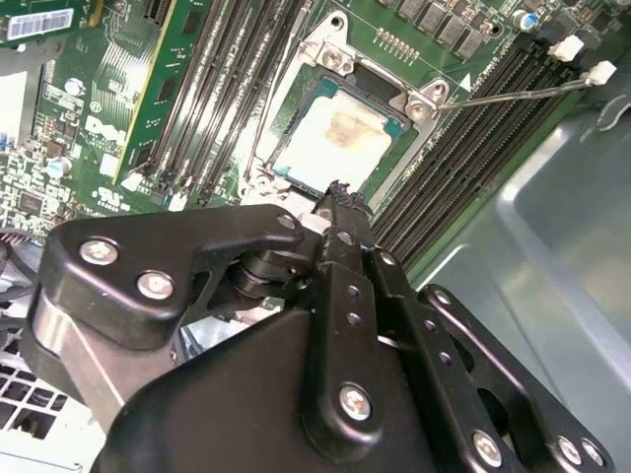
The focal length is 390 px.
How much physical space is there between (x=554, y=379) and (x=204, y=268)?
13.5 cm

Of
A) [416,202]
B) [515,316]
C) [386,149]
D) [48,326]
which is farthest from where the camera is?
[416,202]

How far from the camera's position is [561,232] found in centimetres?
17.1

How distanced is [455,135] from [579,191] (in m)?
0.060

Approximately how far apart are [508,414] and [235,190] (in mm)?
163

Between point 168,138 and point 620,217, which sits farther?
point 168,138

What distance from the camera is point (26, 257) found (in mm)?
244

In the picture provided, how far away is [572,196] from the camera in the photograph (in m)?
0.174

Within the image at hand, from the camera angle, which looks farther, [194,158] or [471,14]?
[194,158]

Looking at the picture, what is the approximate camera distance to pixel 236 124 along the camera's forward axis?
19.0 centimetres

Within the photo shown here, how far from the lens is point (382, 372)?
2.82 inches

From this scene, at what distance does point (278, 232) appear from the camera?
0.350ft

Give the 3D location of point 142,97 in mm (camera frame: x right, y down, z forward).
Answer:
(-66, -53, 151)

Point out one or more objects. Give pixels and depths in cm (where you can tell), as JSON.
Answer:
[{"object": "thin wire locking lever", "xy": [513, 93]}, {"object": "cpu", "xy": [329, 138], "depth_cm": 18.8}]

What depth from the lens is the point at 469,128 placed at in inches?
7.57

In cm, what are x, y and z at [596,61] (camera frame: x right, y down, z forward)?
(11.8, -7.2, 16.1)

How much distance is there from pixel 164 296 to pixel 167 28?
112 mm

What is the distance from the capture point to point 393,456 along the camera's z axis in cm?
6.4
